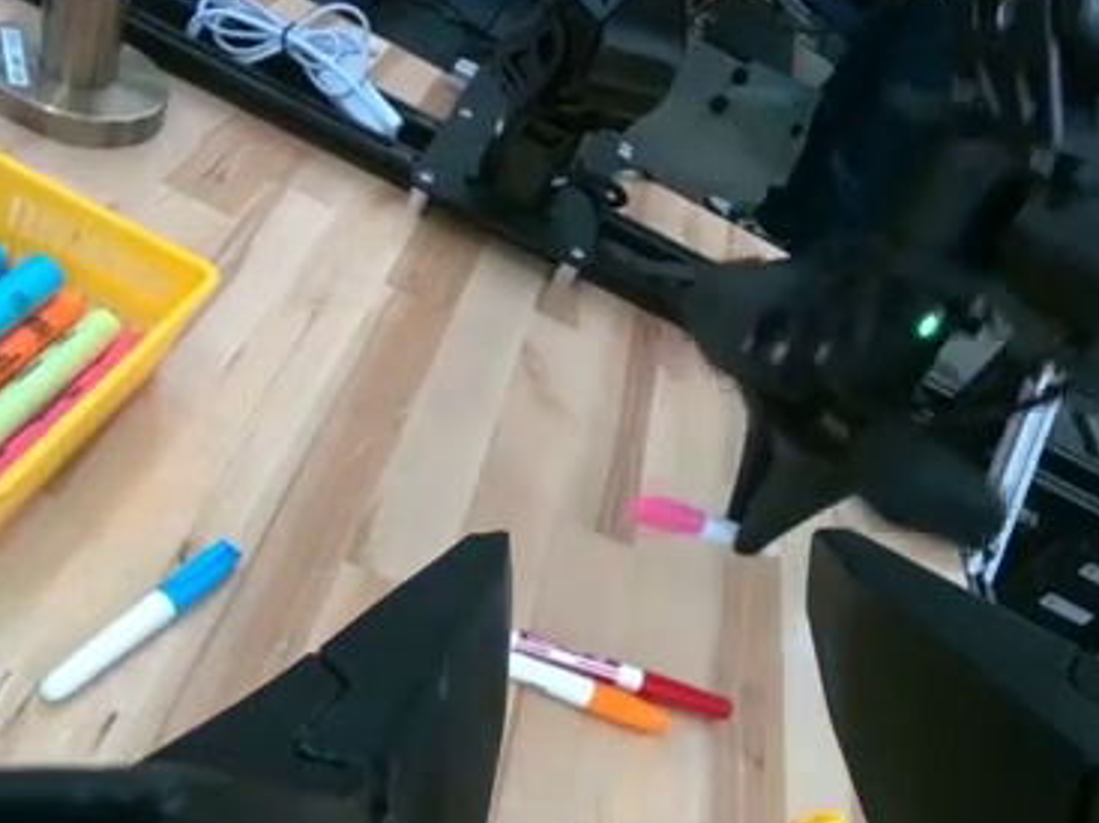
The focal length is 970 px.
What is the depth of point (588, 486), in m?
0.52
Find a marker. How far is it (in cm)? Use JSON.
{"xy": [205, 570], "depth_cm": 36.5}
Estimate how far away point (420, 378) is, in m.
0.51
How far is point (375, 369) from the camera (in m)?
0.50
